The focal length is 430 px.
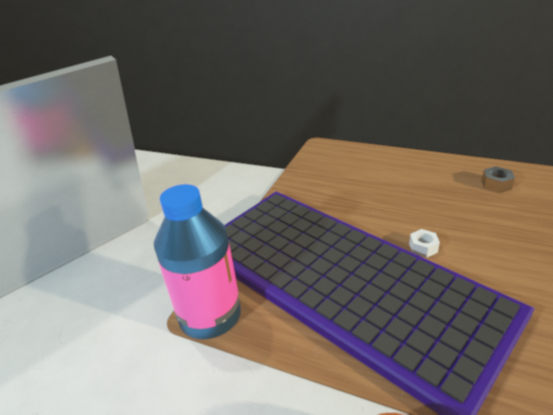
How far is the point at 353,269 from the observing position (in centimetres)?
40.4

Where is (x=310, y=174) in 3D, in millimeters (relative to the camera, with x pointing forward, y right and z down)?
(583, 47, -44)

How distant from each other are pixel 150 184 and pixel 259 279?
0.271 m

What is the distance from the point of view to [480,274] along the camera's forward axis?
408 mm

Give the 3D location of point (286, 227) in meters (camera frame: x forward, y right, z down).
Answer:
(0.466, 0.012, 0.022)

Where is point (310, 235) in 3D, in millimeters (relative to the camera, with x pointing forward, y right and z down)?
(451, 37, 29)

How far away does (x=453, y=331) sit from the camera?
337mm

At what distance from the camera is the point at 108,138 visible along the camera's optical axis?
42.5 centimetres

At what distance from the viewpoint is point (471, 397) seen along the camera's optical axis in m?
0.296

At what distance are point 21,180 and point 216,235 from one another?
0.197 metres

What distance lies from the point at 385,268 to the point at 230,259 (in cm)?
15.0

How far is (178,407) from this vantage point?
32.6 centimetres

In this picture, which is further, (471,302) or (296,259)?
(296,259)

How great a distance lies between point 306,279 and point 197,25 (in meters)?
0.728

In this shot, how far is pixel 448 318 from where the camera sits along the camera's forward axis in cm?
34.8

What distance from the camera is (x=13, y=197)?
15.34 inches

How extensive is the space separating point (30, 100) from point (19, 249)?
0.510 ft

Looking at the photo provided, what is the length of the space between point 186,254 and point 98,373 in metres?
0.136

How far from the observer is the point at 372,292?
0.378 meters
